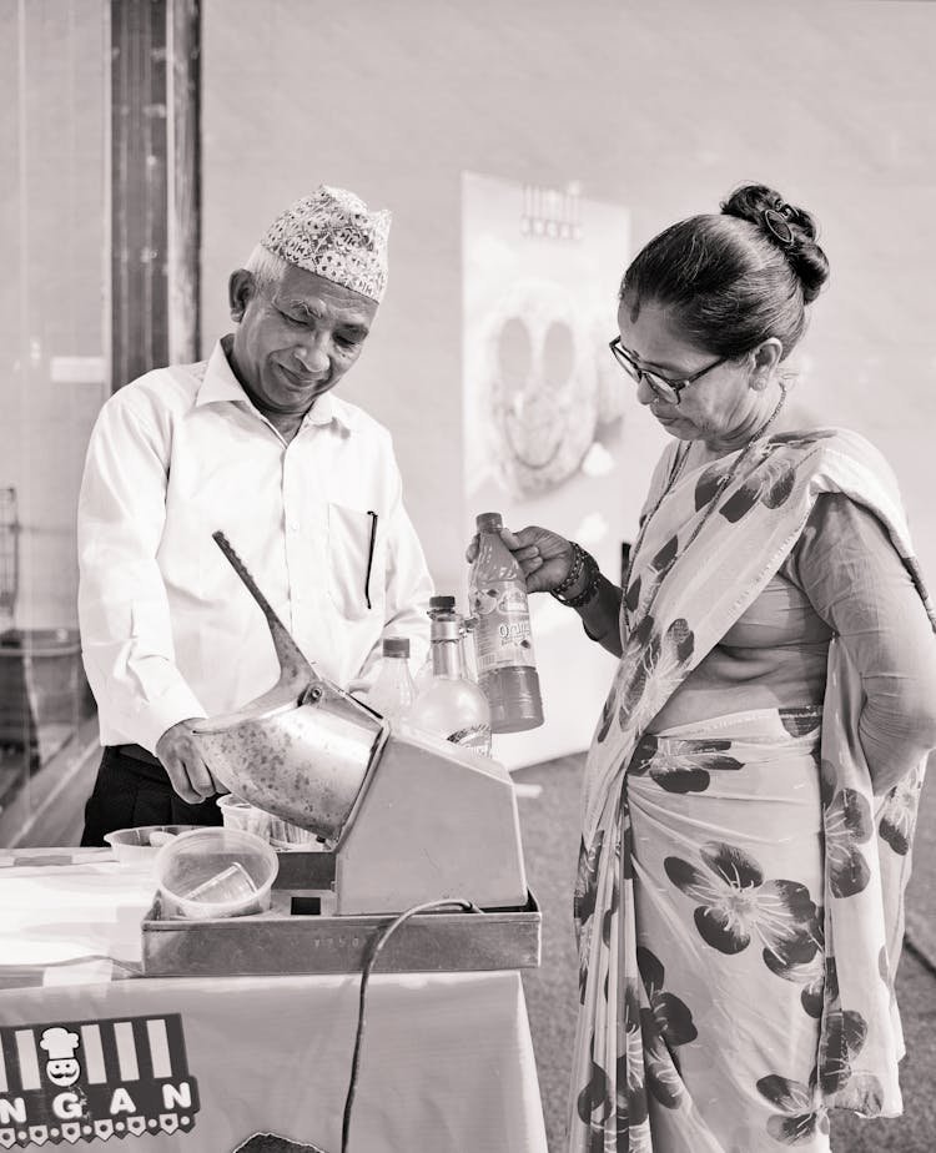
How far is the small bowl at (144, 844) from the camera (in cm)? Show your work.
Endpoints: (104, 839), (195, 826)
Actual size ~ 10.8 cm
Size in pixels = sqrt((195 - 104)**2 + (839 - 826)**2) = 92 px
Focal length ~ 1190 px
Depth = focal length * actual size / size in pixels = 1190 * 10.8 / 92 = 139.7 cm
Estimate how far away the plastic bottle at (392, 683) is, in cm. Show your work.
Endpoints: (408, 638), (384, 718)
Actual size ~ 10.6 cm
Size in pixels = sqrt((408 - 384)**2 + (718 - 638)**2) = 84 px
Depth = focal length * actual size / size in pixels = 1190 * 10.6 / 84 = 150.2 cm
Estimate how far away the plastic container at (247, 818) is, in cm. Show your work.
Endpoints: (218, 804), (271, 823)
Actual size ~ 6.4 cm
Size in pixels = sqrt((271 - 218)**2 + (823 - 804)**2) = 56 px
Depth = focal length * actual size / size in pixels = 1190 * 6.4 / 56 = 136.0 cm
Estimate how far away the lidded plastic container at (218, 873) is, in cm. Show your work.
Endpoints: (158, 873), (277, 873)
Actual size ~ 12.1 cm
Size in pixels = 277 - 158 = 119 px
Depth = focal length * actual size / size in pixels = 1190 * 12.1 / 119 = 121.0 cm
